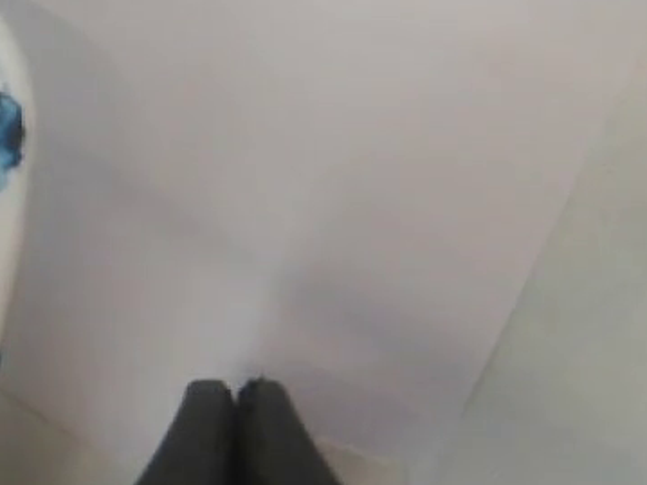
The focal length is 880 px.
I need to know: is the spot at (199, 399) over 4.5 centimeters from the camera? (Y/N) Y.
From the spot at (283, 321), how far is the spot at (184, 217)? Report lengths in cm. 2.4 centimeters
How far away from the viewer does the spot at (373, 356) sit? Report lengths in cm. It's 13.7 centimeters away.
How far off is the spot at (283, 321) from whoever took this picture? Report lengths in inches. It's roughly 5.4 inches from the lens.
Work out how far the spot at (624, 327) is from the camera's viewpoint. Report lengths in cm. 14.4 centimeters or so.
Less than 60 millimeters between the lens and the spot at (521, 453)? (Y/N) N.
